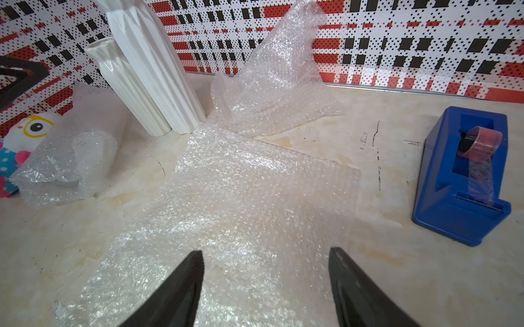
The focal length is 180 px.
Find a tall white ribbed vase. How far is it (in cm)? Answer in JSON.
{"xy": [139, 32], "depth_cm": 28.1}
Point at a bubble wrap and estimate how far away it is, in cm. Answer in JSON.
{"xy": [255, 203], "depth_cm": 28.7}
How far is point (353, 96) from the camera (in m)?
0.414
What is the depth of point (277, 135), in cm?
37.3
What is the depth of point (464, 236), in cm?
20.4
